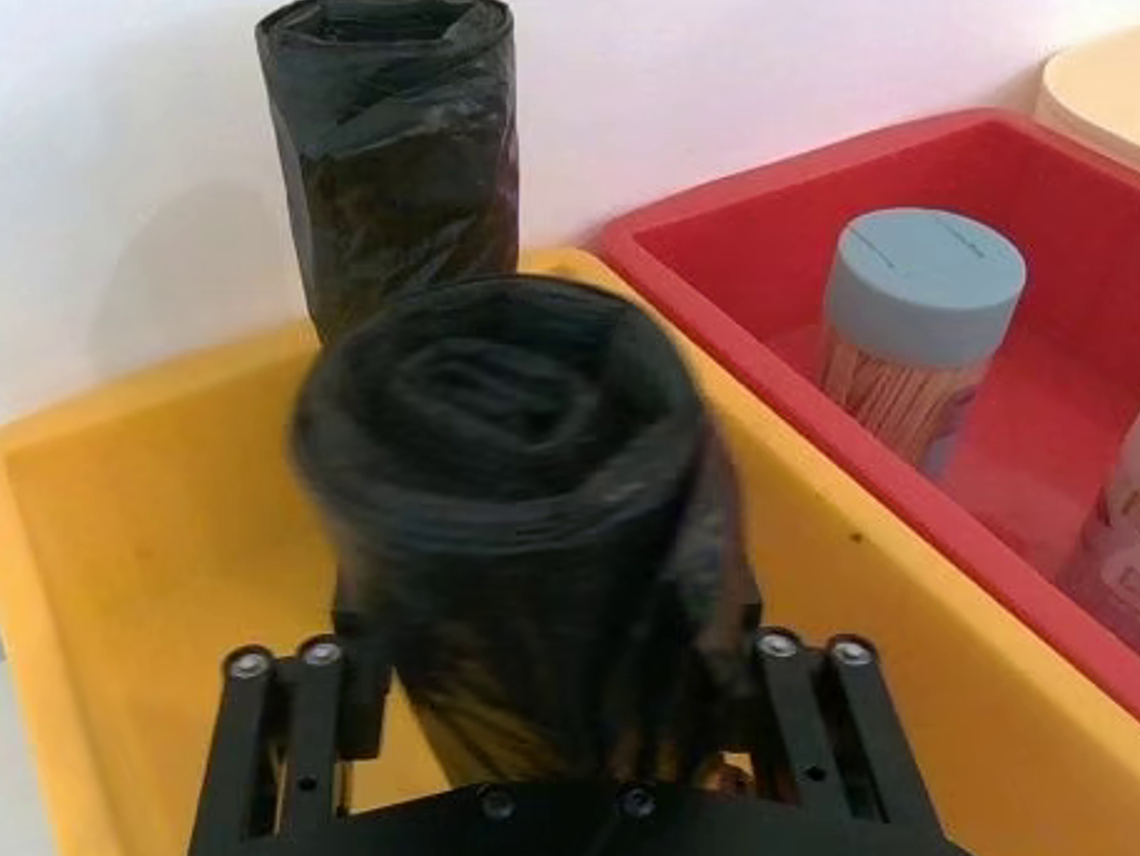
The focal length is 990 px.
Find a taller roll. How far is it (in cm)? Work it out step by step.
Location: (392, 143)
Edges: (284, 175), (514, 130)
Size in the image = √((514 − 284)² + (175 − 130)²) = 234 px
Real size ≈ 4.5 cm
Depth = focal length × real size ÷ size in the image = 990 × 4.5 ÷ 234 = 19.0 cm
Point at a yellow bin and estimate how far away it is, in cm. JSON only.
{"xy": [93, 592], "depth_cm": 26.7}
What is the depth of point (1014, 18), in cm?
35.9
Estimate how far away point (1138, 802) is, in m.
0.167
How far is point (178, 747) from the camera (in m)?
0.248
